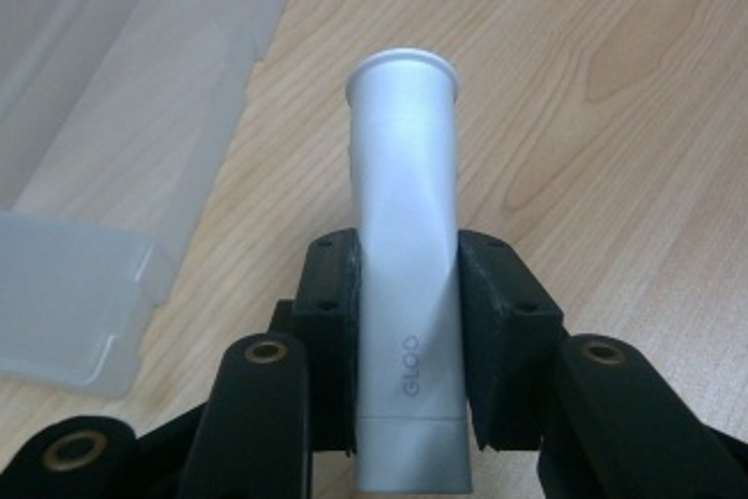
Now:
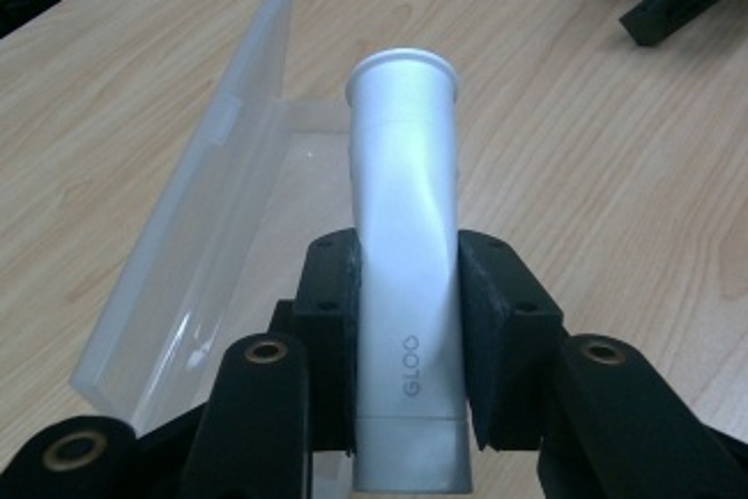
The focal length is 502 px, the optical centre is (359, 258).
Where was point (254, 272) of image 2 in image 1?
[108, 77]
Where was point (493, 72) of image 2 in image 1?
out of view
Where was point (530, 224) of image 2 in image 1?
[405, 35]
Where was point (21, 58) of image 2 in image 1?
out of view
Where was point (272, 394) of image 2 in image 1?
on the gripper
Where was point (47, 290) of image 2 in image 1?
out of view
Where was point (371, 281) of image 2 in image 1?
moved
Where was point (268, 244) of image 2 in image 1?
[126, 52]
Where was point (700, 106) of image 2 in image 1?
out of view
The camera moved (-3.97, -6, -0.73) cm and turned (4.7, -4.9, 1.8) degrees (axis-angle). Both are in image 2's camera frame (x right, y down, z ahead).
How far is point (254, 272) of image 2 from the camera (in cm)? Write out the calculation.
Same point in image 1: (108, 77)
Lens distortion: small
Corrected for the turn = (108, 77) rotated by (-4.7, 4.9, -1.8) degrees = (160, 135)
Parallax in y = 135 - 272 = -137 px
Pixels from centre = 135 - 258 = -123 px
Depth = (focal length * move down - pixels from centre * move ahead) / parallax = (502 * (-6) - (-123) * (-0.73)) / (-137) = (-3012 - 89.79) / (-137) = -3101.79 / (-137) = 22.6 cm
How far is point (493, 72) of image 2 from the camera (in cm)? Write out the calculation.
Same point in image 1: out of view, so can't triangulate
Estimated depth ≈ 26.9 cm
